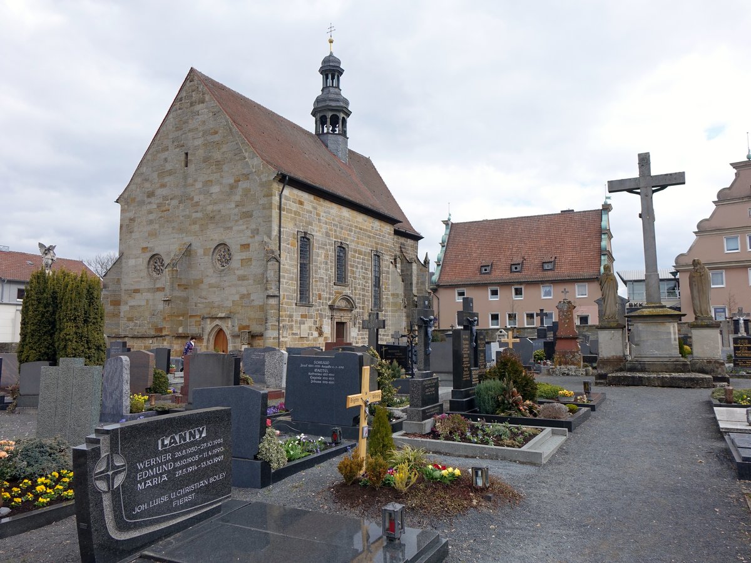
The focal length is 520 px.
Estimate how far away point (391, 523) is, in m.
3.971
